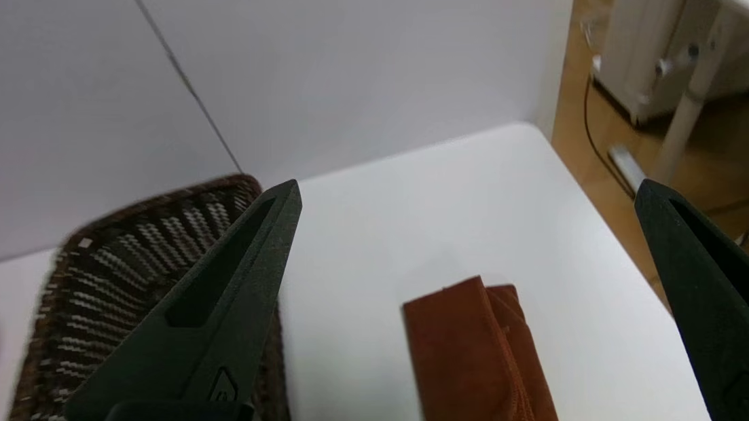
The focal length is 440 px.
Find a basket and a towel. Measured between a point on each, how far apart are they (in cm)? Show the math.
Basket: pixel (93, 284), depth ≈ 44.3 cm
Towel: pixel (476, 366), depth ≈ 38.9 cm
Difference across the image ≈ 38.5 cm
Depth difference = 44.3 - 38.9 = 5.4 cm
Straight-line distance = sqrt(difference across the image^2 + depth difference^2) = sqrt(38.5^2 + 5.4^2) = 38.9 cm
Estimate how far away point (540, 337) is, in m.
0.415
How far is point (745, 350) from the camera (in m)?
0.078
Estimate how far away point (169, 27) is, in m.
0.392
